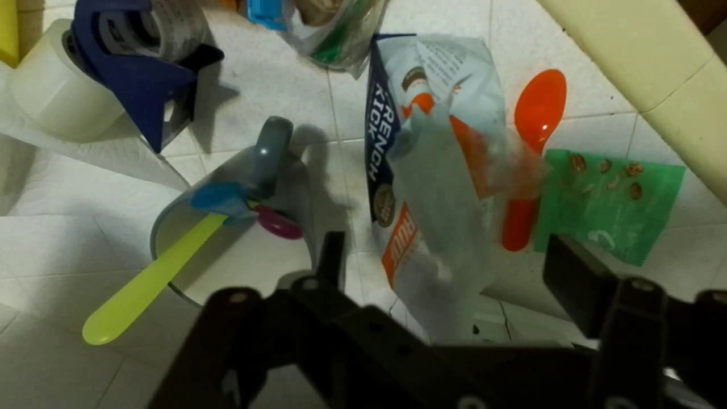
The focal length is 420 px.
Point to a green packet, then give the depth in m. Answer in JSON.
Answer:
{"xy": [613, 205], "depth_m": 0.323}

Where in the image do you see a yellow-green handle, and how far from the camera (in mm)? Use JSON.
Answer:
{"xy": [142, 289], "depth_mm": 230}

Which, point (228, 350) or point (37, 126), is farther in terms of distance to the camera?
point (37, 126)

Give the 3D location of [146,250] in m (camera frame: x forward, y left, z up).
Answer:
(0.380, 0.199, -0.040)

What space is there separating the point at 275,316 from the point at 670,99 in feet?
1.03

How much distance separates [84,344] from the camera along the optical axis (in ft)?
1.46

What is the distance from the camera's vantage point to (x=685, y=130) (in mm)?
305

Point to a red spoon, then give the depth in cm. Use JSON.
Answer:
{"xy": [542, 105], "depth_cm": 29.0}

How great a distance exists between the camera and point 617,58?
0.909 feet

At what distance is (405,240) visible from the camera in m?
0.19

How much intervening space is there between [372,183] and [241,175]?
72 mm

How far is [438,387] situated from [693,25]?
31.2 centimetres

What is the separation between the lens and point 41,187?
34.1 centimetres

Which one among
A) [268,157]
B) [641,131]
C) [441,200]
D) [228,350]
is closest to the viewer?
[228,350]

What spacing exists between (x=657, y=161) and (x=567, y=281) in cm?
24.3

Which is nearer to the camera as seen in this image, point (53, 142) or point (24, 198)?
point (53, 142)

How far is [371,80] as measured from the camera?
0.24m

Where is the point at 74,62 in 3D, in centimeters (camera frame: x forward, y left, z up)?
(23.8, 16.6, 8.2)

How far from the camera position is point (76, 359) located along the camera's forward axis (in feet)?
1.41

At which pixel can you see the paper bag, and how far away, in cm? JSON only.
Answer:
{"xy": [440, 171], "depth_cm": 15.2}

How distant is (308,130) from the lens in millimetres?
312
